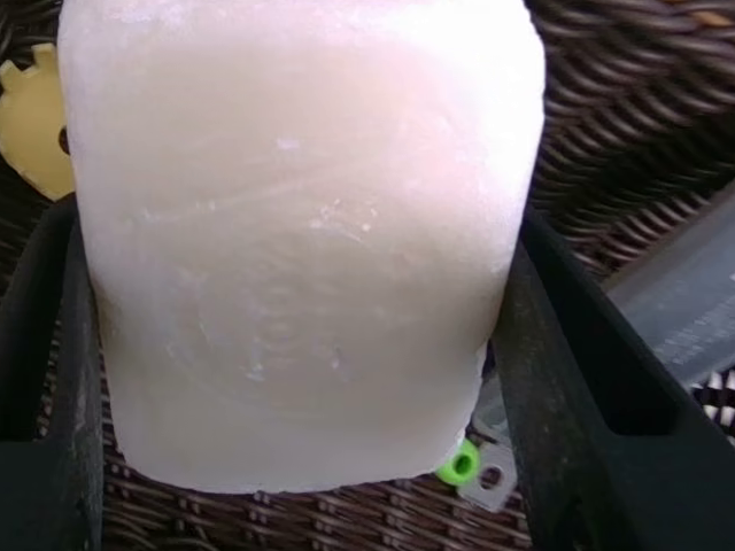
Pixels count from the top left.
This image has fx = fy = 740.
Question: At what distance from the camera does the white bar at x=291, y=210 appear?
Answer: 9.0 cm

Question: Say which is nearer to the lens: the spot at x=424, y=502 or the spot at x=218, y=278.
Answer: the spot at x=218, y=278

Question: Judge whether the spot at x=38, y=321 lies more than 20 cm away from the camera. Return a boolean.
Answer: false

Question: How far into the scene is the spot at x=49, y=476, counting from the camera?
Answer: 6.7 cm

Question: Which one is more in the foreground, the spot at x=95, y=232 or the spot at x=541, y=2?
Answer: the spot at x=95, y=232

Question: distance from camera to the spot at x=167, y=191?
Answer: 8.6 cm

